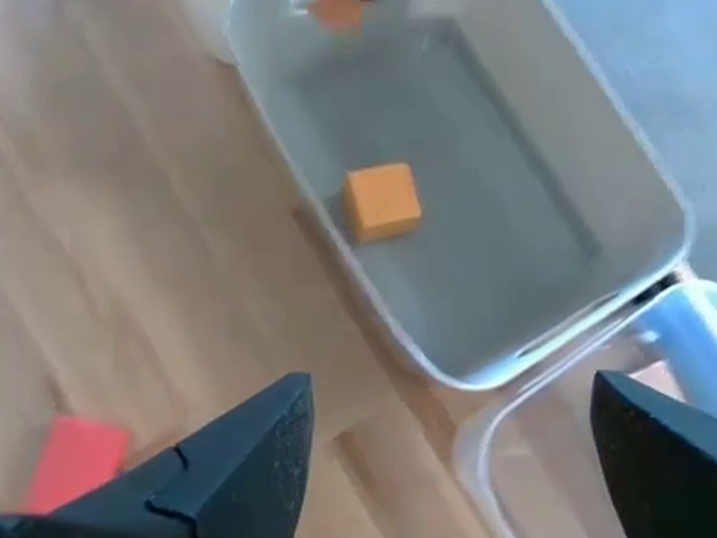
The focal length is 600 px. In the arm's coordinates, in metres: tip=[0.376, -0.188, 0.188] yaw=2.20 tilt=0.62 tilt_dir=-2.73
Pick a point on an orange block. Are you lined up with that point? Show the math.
Orange block: at (383, 202)
Going straight down, the gripper lands at: (362, 426)
Error right in the picture: about 0.005 m
Error up in the picture: about 0.107 m
Picture right, in the arm's axes = (cos(yaw), sin(yaw)) = (cos(2.20), sin(2.20)) = (-0.589, 0.808)
Picture up, in the arm's axes = (-sin(yaw), cos(yaw)) = (-0.808, -0.589)
Move = error right * picture right + error up * picture up = 0.005 * (-0.589, 0.808) + 0.107 * (-0.808, -0.589) = (-0.089, -0.059) m
New position = tip + move = (0.376, -0.188) + (-0.089, -0.059) = (0.287, -0.247) m
Length of the move = sqrt((-0.089)^2 + (-0.059)^2) = 0.107 m
Lined up (within 0.02 m)? 0.107 >= 0.02, so no
